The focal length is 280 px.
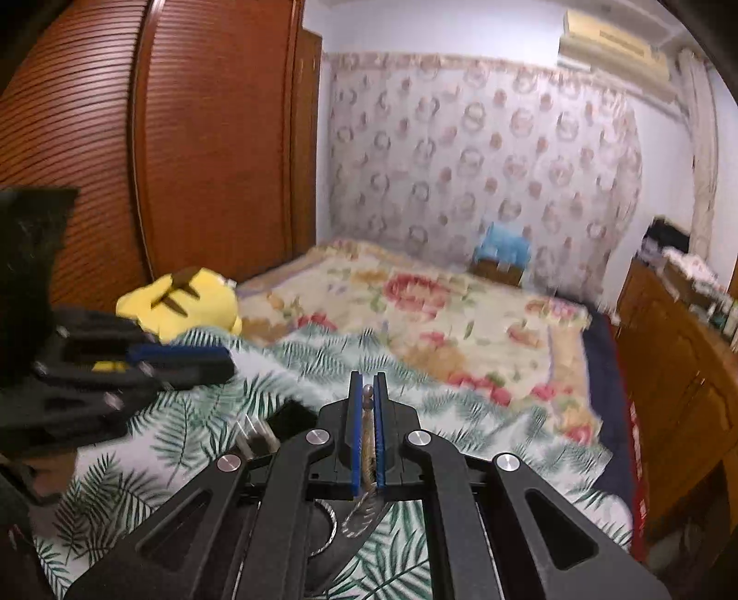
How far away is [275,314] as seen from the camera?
894mm

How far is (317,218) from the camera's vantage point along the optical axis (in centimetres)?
233.1

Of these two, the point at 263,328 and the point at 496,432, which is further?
the point at 263,328

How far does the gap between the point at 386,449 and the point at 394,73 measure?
7.316 ft

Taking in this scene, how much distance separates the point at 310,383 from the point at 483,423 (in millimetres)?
419

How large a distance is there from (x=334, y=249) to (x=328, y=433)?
1.341 m

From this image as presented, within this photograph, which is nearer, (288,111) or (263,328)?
(263,328)

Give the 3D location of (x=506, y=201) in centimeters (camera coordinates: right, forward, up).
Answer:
(92.7, 163.9, 73.2)

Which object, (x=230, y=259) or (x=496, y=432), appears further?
(x=230, y=259)

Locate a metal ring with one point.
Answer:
(330, 530)

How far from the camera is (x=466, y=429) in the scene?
54.1 cm

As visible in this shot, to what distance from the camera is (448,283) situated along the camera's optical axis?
47.06 inches

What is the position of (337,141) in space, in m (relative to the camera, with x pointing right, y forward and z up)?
(-0.230, 1.916, 1.317)

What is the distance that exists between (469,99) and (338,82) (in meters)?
0.999

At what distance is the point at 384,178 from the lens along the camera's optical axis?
1.923 meters

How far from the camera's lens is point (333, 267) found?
1221mm

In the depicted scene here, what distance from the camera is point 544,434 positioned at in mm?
523

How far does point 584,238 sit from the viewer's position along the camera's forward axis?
1424 mm
